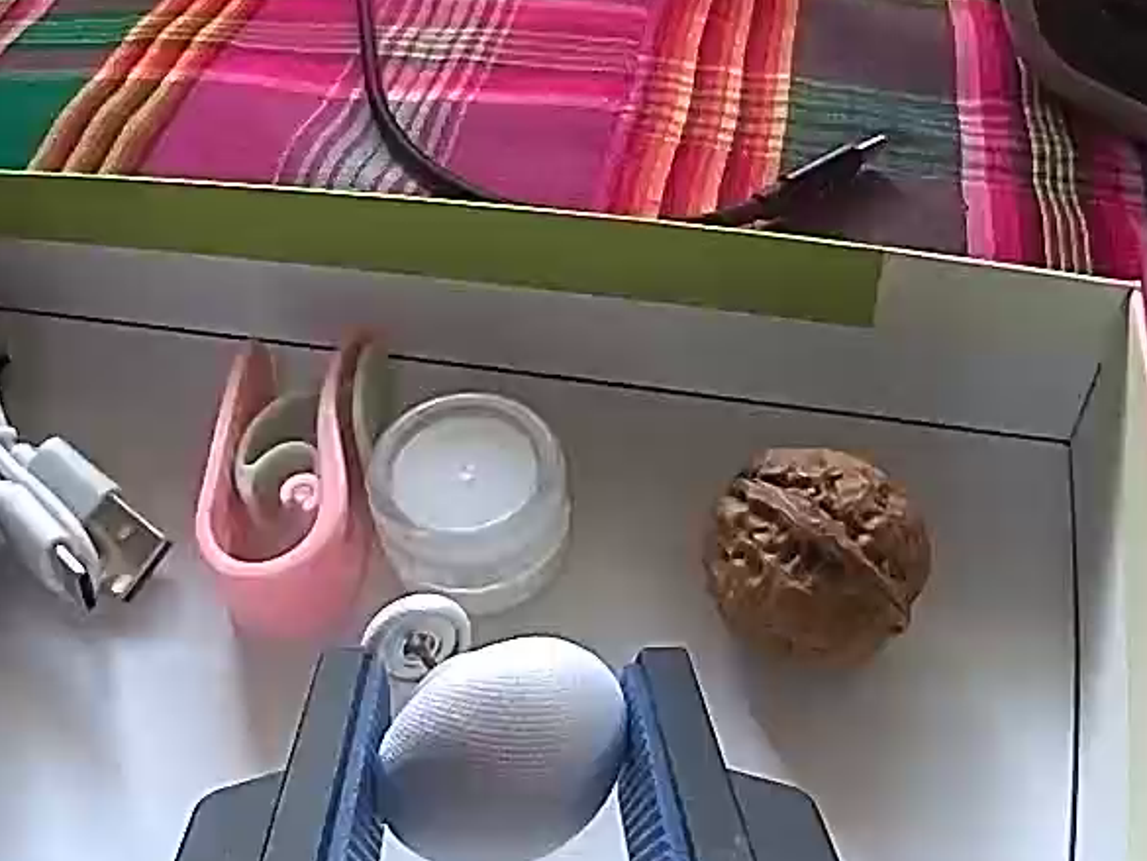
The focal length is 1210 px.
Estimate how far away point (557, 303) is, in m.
0.179
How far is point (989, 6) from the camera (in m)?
0.261
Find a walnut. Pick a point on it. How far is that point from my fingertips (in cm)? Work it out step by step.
Where the fingertips would meet: at (498, 716), depth ≈ 12.9 cm
Walnut: at (816, 569), depth ≈ 14.4 cm
Ahead = object depth - fingertip depth = 14.4 - 12.9 = 1.5 cm
Right of the fingertips ≈ 3.9 cm
Down from the fingertips ≈ -1.4 cm
Distance = √(ahead² + right² + down²) = √(1.5² + 3.9² + (-1.4)²) = 4.4 cm
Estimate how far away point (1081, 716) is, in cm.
14.5
